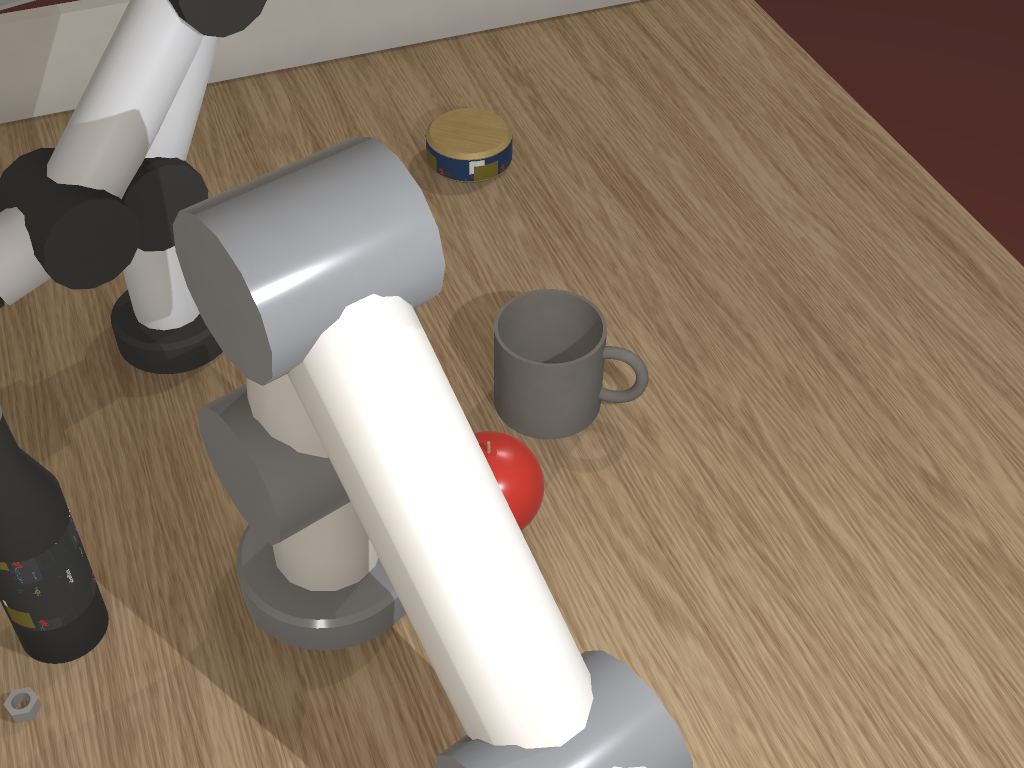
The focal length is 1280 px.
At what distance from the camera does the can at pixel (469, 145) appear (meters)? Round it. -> Looks like 1.24 meters.
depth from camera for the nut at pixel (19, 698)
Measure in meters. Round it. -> 0.85 meters, roughly.
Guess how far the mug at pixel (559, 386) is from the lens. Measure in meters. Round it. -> Its depth is about 0.98 meters.
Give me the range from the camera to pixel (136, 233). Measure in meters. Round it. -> It's roughly 0.93 meters from the lens.
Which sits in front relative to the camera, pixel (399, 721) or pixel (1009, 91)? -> Going with pixel (399, 721).
